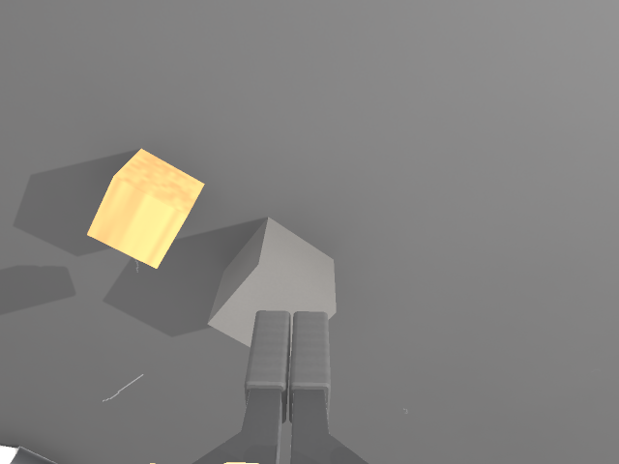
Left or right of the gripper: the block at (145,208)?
left
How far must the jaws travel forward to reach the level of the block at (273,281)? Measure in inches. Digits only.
1.1
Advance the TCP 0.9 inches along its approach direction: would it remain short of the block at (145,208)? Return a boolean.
True
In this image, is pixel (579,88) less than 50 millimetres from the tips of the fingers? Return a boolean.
False
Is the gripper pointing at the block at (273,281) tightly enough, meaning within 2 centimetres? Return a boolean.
True
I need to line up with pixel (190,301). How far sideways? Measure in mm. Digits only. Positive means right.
-45
